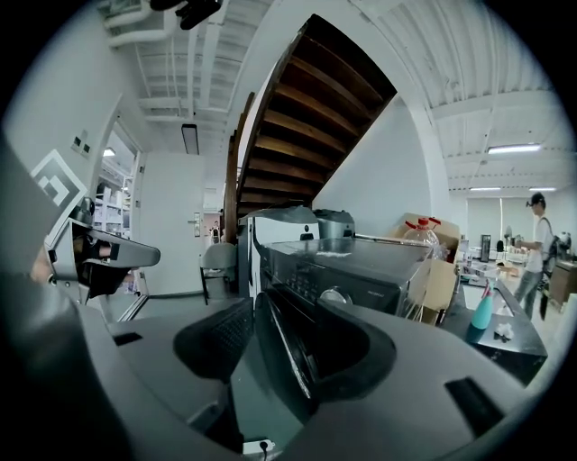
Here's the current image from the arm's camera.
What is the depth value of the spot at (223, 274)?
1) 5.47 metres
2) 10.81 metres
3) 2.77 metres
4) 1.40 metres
4
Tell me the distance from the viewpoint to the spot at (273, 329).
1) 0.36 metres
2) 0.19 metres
1
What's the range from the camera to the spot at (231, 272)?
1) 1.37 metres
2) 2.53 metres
1
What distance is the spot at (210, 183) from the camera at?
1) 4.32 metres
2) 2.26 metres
1
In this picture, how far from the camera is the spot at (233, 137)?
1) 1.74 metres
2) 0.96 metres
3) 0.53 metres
1
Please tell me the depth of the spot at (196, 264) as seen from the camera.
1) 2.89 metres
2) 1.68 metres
2
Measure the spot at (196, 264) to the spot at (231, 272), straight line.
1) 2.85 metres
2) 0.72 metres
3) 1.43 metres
2
